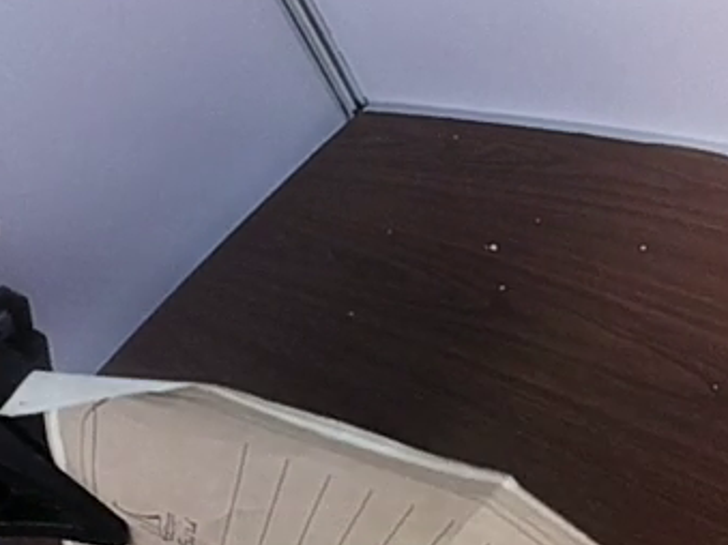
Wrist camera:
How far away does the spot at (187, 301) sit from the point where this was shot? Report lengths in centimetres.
81.8
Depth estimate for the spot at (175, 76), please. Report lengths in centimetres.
85.4
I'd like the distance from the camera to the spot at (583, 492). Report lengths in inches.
17.1
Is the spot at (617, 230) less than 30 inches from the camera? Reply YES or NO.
YES
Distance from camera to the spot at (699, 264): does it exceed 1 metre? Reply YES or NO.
NO
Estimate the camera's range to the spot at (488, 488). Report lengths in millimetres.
185
